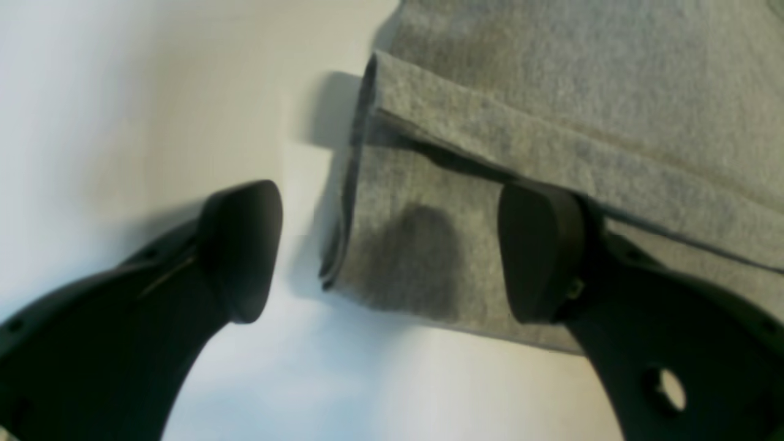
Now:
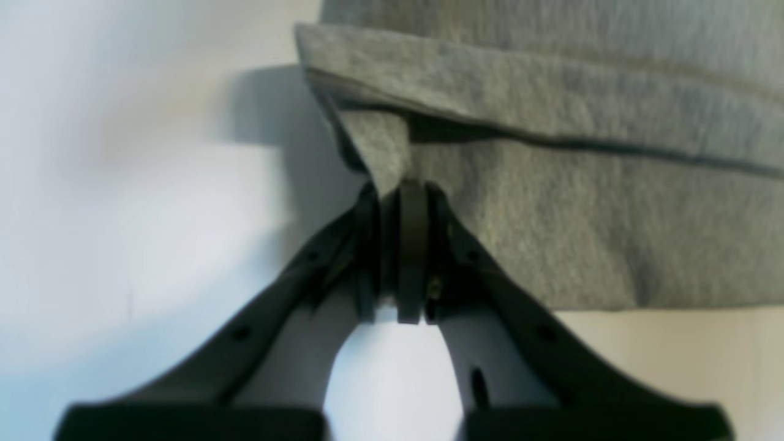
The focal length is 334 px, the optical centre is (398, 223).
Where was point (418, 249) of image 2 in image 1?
moved
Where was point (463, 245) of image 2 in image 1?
on the gripper
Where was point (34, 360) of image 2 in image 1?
out of view
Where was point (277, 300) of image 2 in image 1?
on the gripper
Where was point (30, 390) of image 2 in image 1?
out of view
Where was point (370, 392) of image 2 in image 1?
out of view
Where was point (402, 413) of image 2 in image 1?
out of view
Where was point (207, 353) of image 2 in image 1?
on the gripper
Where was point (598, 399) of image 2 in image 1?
on the gripper
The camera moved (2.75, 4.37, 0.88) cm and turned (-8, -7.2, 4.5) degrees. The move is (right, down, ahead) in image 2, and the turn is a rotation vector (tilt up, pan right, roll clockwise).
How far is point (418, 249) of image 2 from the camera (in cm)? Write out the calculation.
Match in image 1: it moved, so can't triangulate
Estimated depth ≈ 9.1 cm
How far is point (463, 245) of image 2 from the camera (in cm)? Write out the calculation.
Match in image 1: it moves with the camera, so can't triangulate
Estimated depth ≈ 8.8 cm
